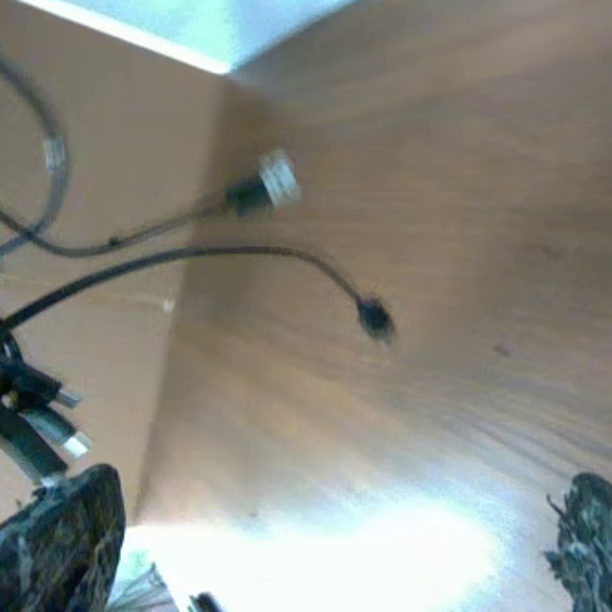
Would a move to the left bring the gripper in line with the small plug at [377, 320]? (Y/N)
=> N
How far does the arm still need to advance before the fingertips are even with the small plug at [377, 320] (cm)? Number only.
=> 39.9
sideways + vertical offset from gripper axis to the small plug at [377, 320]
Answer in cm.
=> right 2.2, down 18.1
